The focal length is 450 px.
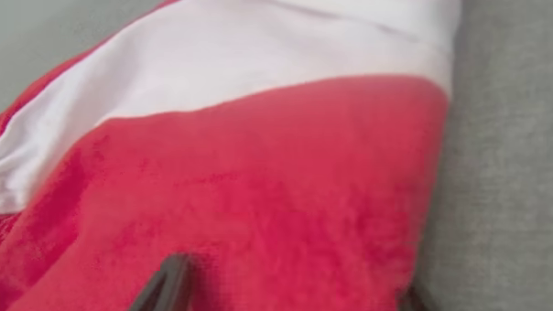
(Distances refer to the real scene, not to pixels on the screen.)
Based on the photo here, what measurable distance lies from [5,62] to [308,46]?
375 mm

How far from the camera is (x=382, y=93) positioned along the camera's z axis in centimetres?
9.3

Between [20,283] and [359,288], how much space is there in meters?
0.110

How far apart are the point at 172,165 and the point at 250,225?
32 mm

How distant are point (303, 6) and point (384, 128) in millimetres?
39

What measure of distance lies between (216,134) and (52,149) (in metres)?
0.062

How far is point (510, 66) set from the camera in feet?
0.309

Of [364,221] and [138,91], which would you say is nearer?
[364,221]

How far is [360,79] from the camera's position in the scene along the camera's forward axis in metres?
0.097

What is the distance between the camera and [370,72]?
9.6 cm

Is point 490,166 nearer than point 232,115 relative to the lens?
Yes

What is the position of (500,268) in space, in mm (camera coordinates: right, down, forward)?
(39, 20, 77)

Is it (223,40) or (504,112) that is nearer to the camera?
(504,112)

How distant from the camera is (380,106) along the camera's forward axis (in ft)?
0.303

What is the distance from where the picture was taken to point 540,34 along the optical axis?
93 millimetres

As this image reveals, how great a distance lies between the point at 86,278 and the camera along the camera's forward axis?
11.7cm

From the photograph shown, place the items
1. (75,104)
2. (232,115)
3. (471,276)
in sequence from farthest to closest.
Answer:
1. (75,104)
2. (232,115)
3. (471,276)

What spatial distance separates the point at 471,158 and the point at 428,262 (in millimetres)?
22

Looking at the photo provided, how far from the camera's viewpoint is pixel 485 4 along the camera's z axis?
0.105 m

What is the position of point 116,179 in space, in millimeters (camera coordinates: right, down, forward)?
(-46, 7, 129)

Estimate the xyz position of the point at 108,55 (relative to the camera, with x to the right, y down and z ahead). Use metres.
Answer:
(-0.050, -0.029, 0.139)

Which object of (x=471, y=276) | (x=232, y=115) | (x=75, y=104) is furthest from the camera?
(x=75, y=104)

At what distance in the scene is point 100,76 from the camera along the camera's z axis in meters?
0.139
